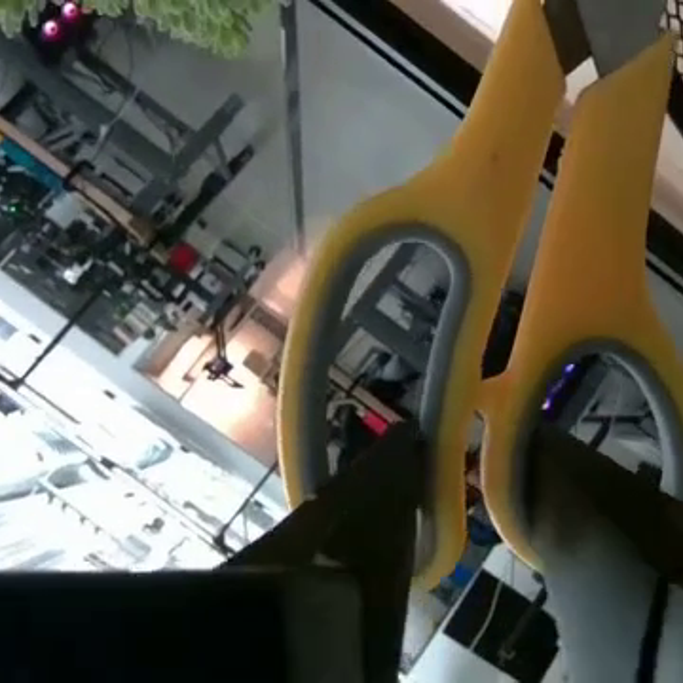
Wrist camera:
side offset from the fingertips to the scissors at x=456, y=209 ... Left: 6 millimeters.
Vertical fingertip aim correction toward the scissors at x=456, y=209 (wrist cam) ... Up.
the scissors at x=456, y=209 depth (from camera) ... 91 millimeters.
